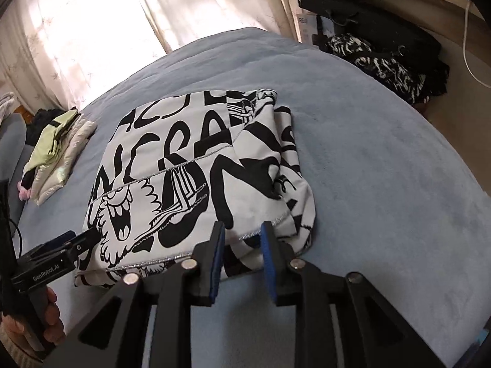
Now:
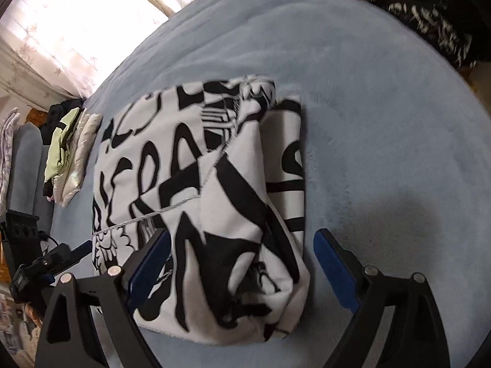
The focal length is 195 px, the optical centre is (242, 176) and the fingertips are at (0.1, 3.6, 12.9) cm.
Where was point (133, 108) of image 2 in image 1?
[159, 103]
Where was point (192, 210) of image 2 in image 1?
[227, 152]
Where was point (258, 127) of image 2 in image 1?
[272, 109]
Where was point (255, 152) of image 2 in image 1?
[273, 119]
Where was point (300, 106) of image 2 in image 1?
[290, 111]
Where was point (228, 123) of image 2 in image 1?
[246, 114]
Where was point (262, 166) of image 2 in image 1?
[276, 129]
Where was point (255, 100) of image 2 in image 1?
[269, 97]
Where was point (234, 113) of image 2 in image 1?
[251, 108]
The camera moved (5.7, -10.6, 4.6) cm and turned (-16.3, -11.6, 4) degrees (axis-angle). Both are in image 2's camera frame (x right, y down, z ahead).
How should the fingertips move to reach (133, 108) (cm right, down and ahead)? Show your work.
Match in image 1: (159, 103)
Lens distortion: significant, but it mostly cancels in the depth
Without the rotation = (159, 103) rotated by (16.3, 11.6, -4) degrees = (186, 44)
Disparity in y = 44 - 108 = -64 px
Pixels from centre = 44 - 176 = -132 px
Depth = (focal length · move down - pixels from centre · move ahead) / disparity = (195 · (-10.6) - (-132) · 4.6) / (-64) = (-2067 - (-607.2)) / (-64) = -1459.8 / (-64) = 22.8 cm
Right of the camera ≈ -15.1 cm
Down from the camera ≈ -9.4 cm
Offset = (right, down, depth) - fingertips = (-15.1, -9.4, 22.8) - (0.1, 3.6, 12.9) = (-15.2, -13.0, 9.9) cm
Between the fingers? no
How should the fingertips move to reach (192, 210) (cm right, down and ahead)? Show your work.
Match in image 1: (227, 152)
Lens distortion: small
Without the rotation = (227, 152) rotated by (16.3, 11.6, -4) degrees = (263, 91)
Disparity in y = 91 - 210 = -119 px
Pixels from centre = 91 - 176 = -85 px
Depth = (focal length · move down - pixels from centre · move ahead) / disparity = (195 · (-10.6) - (-85) · 4.6) / (-119) = (-2067 - (-391)) / (-119) = -1676 / (-119) = 14.1 cm
Right of the camera ≈ -3.7 cm
Down from the camera ≈ 2.6 cm
Offset = (right, down, depth) - fingertips = (-3.7, 2.6, 14.1) - (0.1, 3.6, 12.9) = (-3.8, -1.0, 1.2) cm
Between the fingers? maybe
